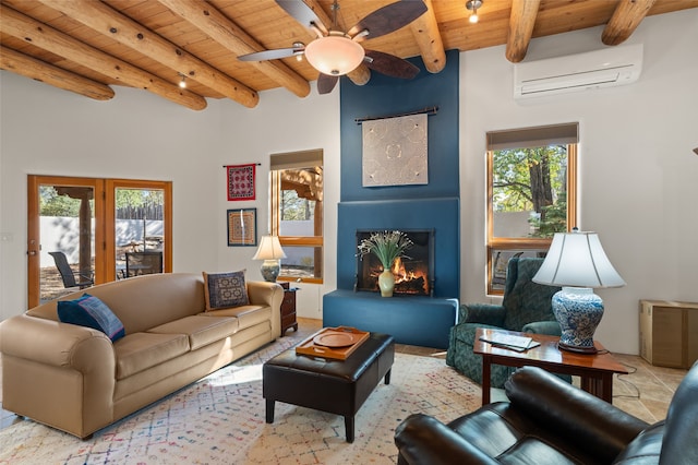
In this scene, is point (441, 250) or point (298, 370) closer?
point (298, 370)

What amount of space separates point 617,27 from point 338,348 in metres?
3.89

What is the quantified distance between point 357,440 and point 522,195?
325cm

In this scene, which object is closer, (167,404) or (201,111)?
(167,404)

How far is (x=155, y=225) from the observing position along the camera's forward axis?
17.5 ft

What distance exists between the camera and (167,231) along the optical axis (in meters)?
5.38

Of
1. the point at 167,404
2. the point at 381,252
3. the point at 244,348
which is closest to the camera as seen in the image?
the point at 167,404

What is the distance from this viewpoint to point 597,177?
3629 mm

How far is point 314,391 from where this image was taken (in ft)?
6.83

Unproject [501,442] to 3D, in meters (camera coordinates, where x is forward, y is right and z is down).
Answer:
(1.35, 0.59, 0.82)

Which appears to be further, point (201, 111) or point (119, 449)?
point (201, 111)

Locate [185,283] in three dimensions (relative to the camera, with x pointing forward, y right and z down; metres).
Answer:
(3.56, -1.68, 0.52)

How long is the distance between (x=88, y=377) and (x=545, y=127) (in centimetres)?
458

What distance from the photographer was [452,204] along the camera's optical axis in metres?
3.98

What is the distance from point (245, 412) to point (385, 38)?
12.6ft

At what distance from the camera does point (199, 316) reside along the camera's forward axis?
3.34 m

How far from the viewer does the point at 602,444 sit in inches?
49.8

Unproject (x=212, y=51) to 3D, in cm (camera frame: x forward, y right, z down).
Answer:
(407, -161, -213)

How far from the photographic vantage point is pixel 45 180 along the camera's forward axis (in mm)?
4582

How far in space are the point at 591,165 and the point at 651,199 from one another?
630 millimetres

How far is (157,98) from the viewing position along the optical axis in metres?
5.29

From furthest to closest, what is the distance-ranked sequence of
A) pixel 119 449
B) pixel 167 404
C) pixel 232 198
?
pixel 232 198, pixel 167 404, pixel 119 449

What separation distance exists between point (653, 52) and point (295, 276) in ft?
16.0
